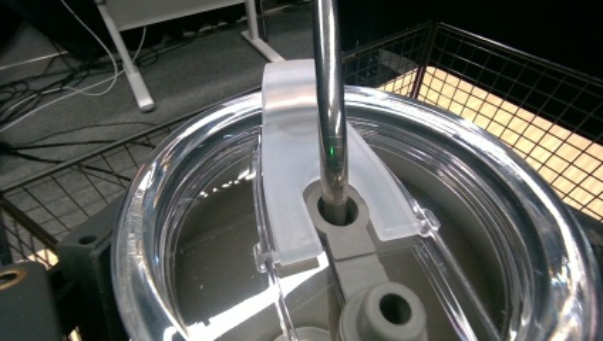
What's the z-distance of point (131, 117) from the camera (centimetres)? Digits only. 148.4
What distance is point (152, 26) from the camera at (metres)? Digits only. 1.935
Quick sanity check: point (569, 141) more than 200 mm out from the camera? Yes
